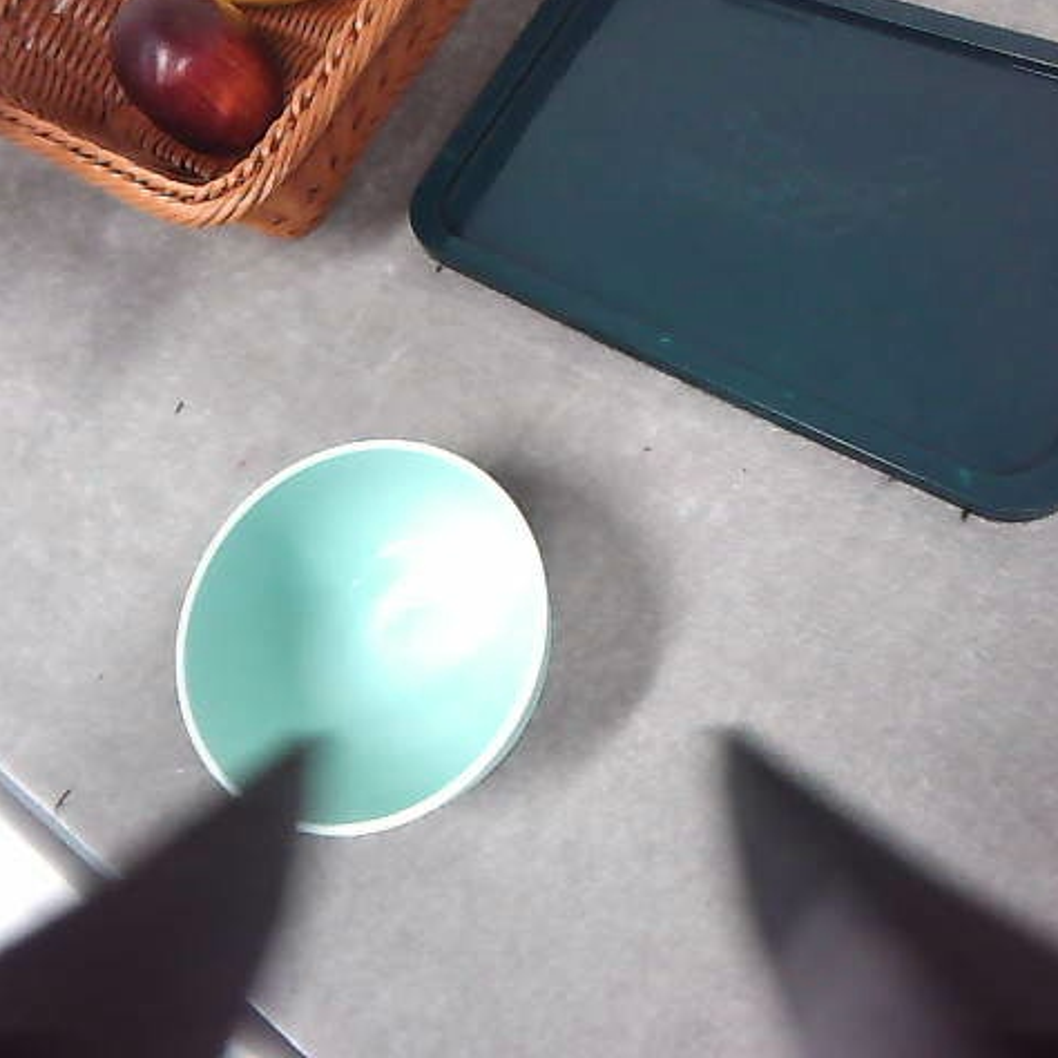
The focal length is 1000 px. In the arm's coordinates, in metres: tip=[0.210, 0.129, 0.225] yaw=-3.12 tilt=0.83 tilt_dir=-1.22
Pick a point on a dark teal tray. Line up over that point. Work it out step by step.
Dark teal tray: pixel (900, 226)
Going straight down, the gripper lands at: (734, 876)
Offset right in the image ≈ 0.074 m
Offset up in the image ≈ 0.209 m
Image right, in the arm's axes = (cos(yaw), sin(yaw)) = (cos(-3.12), sin(-3.12)) = (-1.000, -0.022)
Image up, in the arm's axes = (-sin(yaw), cos(yaw)) = (0.022, -1.000)
Move = offset right · image right + offset up · image up = 0.074 · (-1.000, -0.022) + 0.209 · (0.022, -1.000) = (-0.069, -0.211) m
Target = tip + move = (0.210, 0.129) + (-0.069, -0.211) = (0.141, -0.082) m
Distance to move = √((-0.069)² + (-0.211)²) = 0.222 m
Lined up to begin with (within 0.02 m)? 0.222 ≥ 0.02, so no
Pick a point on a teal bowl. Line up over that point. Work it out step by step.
Teal bowl: pixel (364, 617)
Going straight down, the gripper lands at: (734, 876)
Offset right in the image ≈ -0.124 m
Offset up in the image ≈ 0.089 m
Image right, in the arm's axes = (cos(yaw), sin(yaw)) = (cos(-3.12), sin(-3.12)) = (-1.000, -0.022)
Image up, in the arm's axes = (-sin(yaw), cos(yaw)) = (0.022, -1.000)
Move = offset right · image right + offset up · image up = -0.124 · (-1.000, -0.022) + 0.089 · (0.022, -1.000) = (0.126, -0.086) m
Target = tip + move = (0.210, 0.129) + (0.126, -0.086) = (0.336, 0.043) m
Distance to move = √(0.126² + (-0.086)²) = 0.153 m
Lined up to begin with (within 0.02 m)? 0.153 ≥ 0.02, so no
